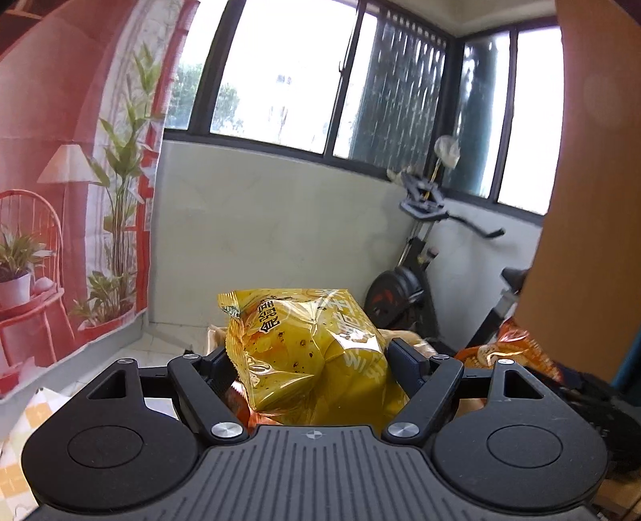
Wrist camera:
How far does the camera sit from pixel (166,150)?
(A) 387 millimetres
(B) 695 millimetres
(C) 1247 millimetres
C
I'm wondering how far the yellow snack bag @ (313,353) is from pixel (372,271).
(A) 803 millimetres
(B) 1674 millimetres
B
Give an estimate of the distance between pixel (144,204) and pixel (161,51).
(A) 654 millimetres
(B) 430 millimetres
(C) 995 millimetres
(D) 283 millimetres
A
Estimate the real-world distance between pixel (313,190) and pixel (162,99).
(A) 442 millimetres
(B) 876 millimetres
B
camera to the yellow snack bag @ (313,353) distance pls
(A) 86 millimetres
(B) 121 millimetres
B
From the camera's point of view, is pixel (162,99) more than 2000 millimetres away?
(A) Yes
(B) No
B
